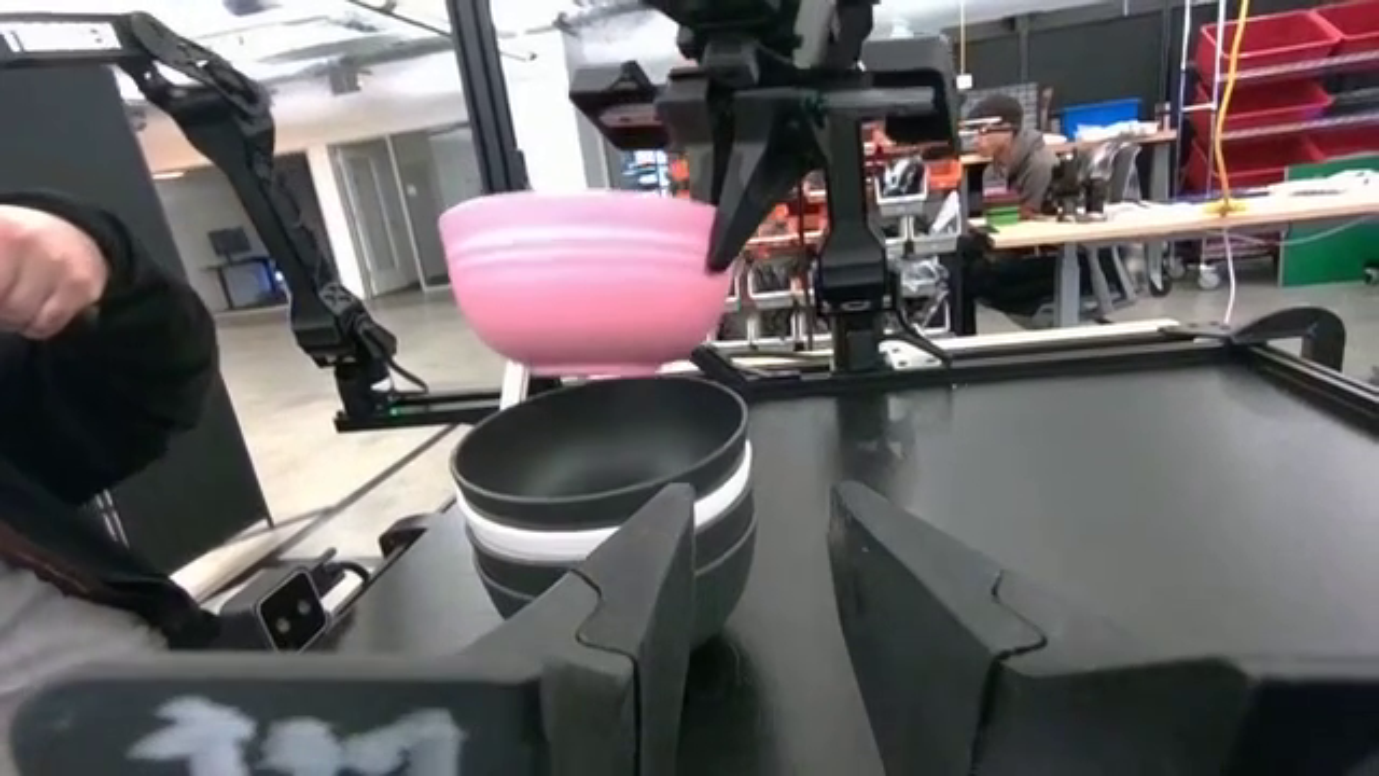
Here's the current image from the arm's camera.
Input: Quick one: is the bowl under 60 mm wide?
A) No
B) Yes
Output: A) No
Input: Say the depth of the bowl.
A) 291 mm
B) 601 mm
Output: A) 291 mm
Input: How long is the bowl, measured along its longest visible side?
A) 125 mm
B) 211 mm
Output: A) 125 mm
